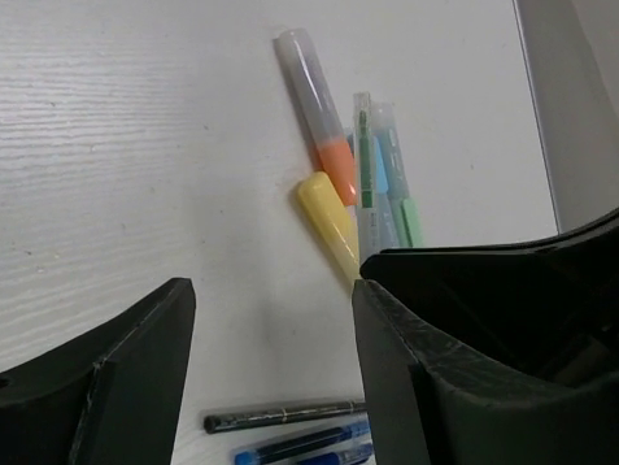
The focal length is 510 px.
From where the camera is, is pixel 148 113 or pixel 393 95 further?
pixel 393 95

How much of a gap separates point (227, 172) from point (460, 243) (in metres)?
0.25

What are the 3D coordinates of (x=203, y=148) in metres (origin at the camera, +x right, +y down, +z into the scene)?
(-0.058, -0.046, 0.276)

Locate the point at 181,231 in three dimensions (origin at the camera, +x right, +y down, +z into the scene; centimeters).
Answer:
(-6.7, 0.0, 26.1)

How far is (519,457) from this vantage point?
5.1 centimetres

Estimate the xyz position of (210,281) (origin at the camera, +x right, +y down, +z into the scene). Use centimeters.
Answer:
(-5.3, 2.6, 27.1)

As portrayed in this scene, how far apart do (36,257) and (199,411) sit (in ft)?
0.36

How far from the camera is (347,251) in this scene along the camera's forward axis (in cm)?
32.7

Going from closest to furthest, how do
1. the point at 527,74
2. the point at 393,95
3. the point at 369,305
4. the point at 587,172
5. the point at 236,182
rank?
the point at 369,305, the point at 236,182, the point at 393,95, the point at 527,74, the point at 587,172

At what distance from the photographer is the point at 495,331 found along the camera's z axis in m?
0.21

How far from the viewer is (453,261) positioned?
216 mm

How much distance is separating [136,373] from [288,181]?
230 mm

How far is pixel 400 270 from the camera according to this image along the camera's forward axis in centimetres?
22.9

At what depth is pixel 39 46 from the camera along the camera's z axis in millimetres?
220

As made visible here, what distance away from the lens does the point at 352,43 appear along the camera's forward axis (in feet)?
1.24

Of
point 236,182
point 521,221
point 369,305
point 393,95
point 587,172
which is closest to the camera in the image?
point 369,305

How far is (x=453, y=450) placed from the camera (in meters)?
0.06

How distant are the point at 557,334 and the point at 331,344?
6.44 inches

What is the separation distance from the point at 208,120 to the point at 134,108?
4.3 cm

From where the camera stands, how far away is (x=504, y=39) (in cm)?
56.6

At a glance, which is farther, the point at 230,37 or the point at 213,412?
the point at 230,37

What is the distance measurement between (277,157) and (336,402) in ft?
0.53

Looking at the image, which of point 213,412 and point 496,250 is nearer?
point 496,250
